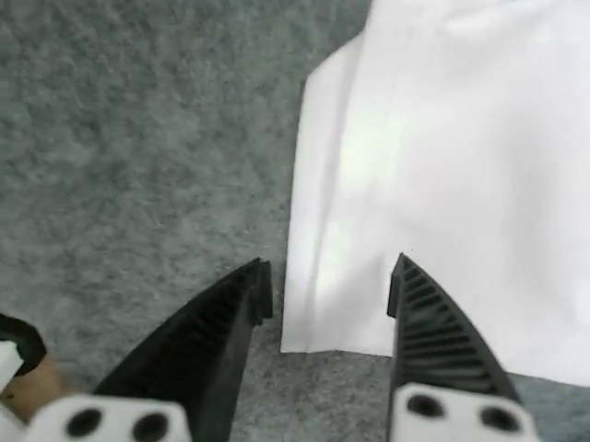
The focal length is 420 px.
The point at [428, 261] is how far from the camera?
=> It's roughly 136 millimeters from the lens.
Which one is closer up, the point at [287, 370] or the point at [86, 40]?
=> The closer one is the point at [86, 40].
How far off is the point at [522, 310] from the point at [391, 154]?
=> Looks like 78 millimeters.
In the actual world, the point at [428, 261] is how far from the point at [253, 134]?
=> My estimate is 69 millimeters.
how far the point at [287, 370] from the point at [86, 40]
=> Best guess: 120 millimeters.
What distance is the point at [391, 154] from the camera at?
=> 120 millimeters or so.
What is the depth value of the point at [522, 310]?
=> Roughly 147 millimeters from the viewpoint.
